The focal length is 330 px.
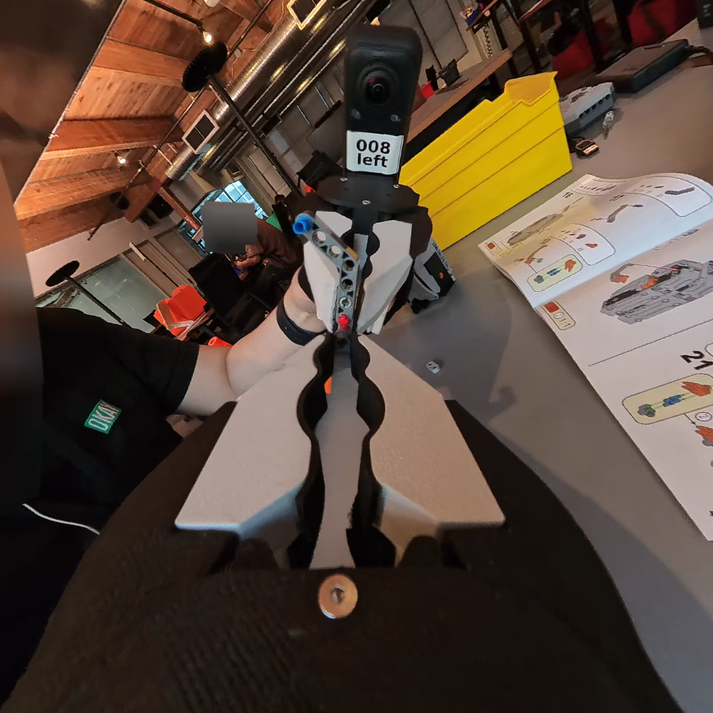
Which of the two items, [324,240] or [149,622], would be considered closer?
[149,622]

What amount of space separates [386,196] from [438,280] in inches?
6.19

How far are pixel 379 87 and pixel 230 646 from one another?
0.26 meters

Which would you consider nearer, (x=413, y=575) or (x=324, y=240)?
(x=413, y=575)

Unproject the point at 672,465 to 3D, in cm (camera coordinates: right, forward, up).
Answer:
(13.3, 14.6, -4.6)

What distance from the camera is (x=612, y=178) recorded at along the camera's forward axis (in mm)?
343

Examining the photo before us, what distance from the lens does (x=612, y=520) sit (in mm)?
145

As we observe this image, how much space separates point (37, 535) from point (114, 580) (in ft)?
1.11

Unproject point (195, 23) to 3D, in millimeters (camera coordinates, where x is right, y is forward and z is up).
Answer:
(-2122, 4388, 4343)

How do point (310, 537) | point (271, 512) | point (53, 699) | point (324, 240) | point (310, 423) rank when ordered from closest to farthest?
point (53, 699), point (271, 512), point (310, 423), point (324, 240), point (310, 537)

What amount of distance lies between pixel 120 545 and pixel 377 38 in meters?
0.25

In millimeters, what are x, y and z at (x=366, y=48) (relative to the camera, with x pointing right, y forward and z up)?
(5, 190, 171)

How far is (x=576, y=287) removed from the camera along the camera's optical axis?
25.4cm

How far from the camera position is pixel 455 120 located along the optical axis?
148.0 cm

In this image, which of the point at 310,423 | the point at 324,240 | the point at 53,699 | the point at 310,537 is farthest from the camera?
the point at 310,537

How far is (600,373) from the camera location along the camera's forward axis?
0.634 feet

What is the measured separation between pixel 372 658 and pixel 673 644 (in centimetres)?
13.5

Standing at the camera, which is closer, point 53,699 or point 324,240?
point 53,699

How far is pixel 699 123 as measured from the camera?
0.32m

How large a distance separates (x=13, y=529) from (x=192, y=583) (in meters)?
0.35

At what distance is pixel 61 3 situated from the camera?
88.15 inches

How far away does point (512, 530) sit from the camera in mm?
63

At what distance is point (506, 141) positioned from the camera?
1.286ft
